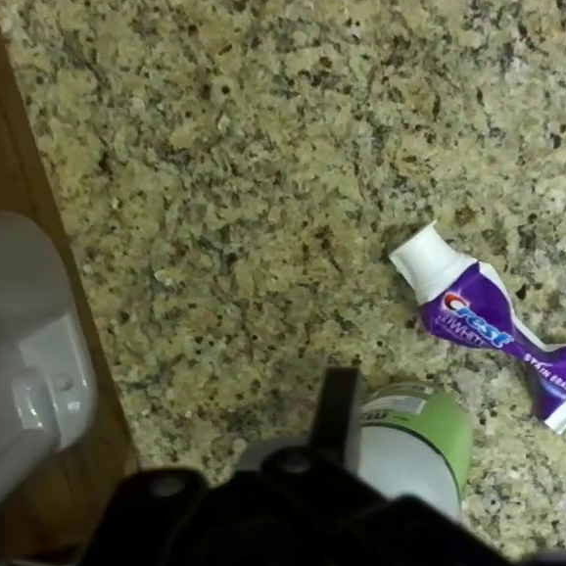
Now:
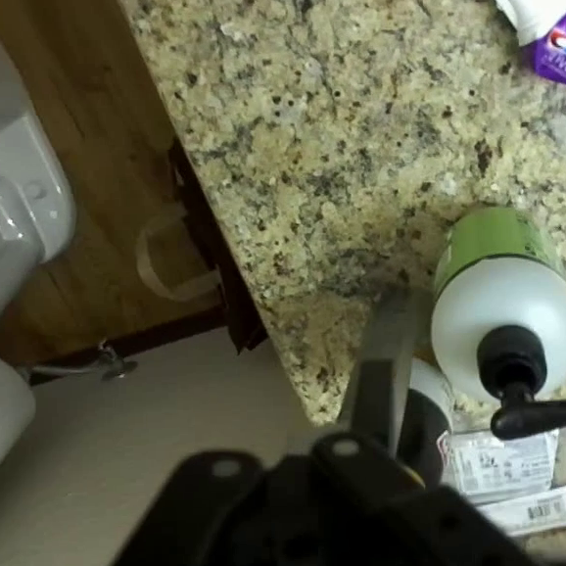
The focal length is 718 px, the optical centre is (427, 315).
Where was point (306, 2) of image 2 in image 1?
[232, 256]
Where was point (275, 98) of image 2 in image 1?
[197, 338]
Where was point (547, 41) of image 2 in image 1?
[441, 303]
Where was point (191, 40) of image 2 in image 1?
[127, 283]
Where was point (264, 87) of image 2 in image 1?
[188, 328]
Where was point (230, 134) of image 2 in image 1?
[154, 368]
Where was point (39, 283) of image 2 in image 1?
[48, 472]
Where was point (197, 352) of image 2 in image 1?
hidden
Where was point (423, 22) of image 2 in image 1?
[335, 278]
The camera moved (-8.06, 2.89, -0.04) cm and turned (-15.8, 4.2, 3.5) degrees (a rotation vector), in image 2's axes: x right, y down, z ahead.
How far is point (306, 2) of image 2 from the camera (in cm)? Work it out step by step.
In image 1: (232, 256)
Lens distortion: small
Corrected for the turn = (232, 256) rotated by (15.8, -4.2, -3.5) degrees = (150, 58)
Parallax in x = 150 - 306 = -156 px
Pixels from centre = 150 - 427 = -277 px
Depth = (focal length * move right - pixels from centre * move ahead) / parallax = (718 * (-8.06) - (-277) * (-0.04)) / (-156) = (-5787.08 - 11.08) / (-156) = -5798.16 / (-156) = 37.2 cm
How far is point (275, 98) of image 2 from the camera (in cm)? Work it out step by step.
In image 1: (197, 338)
Lens distortion: small
Corrected for the turn = (197, 338) rotated by (15.8, -4.2, -3.5) degrees = (126, 151)
Parallax in x = 126 - 275 = -149 px
Pixels from centre = 126 - 427 = -301 px
Depth = (focal length * move right - pixels from centre * move ahead) / parallax = (718 * (-8.06) - (-301) * (-0.04)) / (-149) = (-5787.08 - 12.04) / (-149) = -5799.12 / (-149) = 38.9 cm
